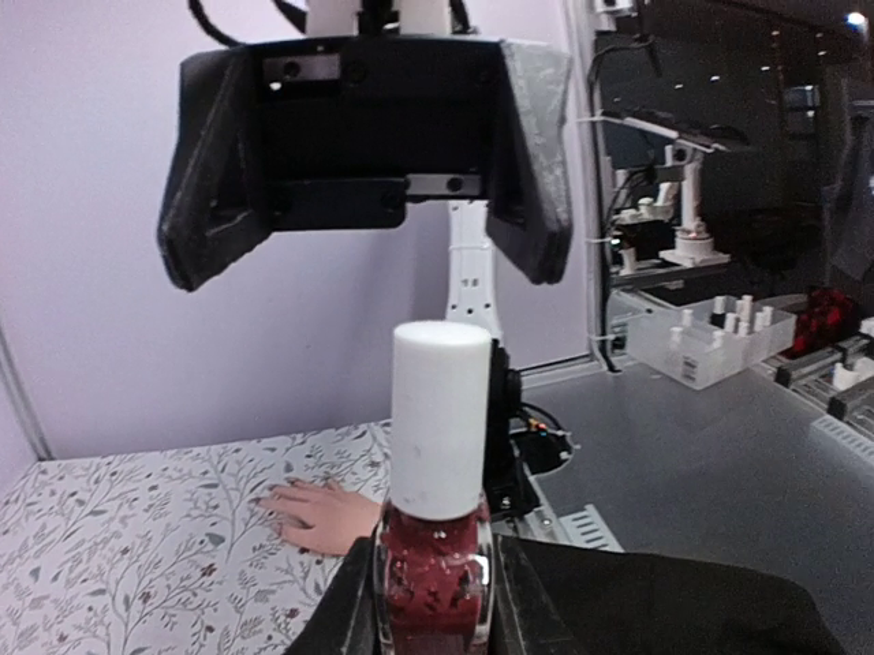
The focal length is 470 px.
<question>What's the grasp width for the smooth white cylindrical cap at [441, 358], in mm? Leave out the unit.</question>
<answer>14</answer>
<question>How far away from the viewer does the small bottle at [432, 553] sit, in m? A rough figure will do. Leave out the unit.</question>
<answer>0.07</answer>
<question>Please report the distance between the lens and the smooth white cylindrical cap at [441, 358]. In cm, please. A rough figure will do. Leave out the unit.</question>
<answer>7</answer>
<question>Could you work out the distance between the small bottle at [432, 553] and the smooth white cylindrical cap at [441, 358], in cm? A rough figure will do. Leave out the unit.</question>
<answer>3</answer>
